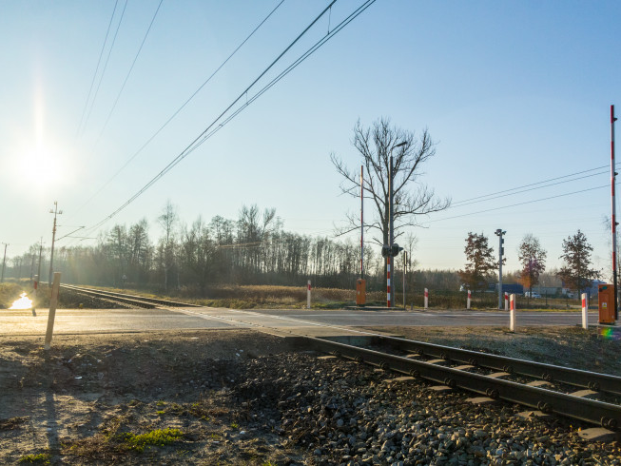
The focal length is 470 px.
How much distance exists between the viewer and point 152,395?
6.33m

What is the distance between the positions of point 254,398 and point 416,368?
8.02 feet

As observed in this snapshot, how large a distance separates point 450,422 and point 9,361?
604 cm

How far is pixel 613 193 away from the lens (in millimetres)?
16194

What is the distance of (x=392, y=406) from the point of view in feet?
18.1

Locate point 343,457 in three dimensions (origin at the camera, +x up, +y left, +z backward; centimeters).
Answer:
(-210, -31, -441)

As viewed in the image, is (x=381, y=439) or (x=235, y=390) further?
(x=235, y=390)

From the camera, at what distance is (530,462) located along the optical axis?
382 cm

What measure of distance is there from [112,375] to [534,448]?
556cm

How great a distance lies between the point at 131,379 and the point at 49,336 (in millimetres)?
1939

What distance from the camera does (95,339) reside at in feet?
28.6

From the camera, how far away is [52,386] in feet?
20.3

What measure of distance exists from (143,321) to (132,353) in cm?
486

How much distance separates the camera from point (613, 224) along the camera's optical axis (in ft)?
52.2

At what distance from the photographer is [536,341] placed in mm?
12088

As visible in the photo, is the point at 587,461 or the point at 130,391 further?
the point at 130,391

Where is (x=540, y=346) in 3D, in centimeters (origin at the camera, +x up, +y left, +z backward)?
(-283, -573, -1175)

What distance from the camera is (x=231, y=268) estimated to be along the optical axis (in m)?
67.8

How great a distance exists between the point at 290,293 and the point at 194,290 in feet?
56.0

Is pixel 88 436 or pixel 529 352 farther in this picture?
pixel 529 352

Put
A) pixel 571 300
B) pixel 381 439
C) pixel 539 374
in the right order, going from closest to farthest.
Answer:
pixel 381 439 → pixel 539 374 → pixel 571 300

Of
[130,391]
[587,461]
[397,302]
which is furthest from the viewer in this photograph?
[397,302]

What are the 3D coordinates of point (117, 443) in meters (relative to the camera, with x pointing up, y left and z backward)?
(-2.04, 1.86, -4.55)
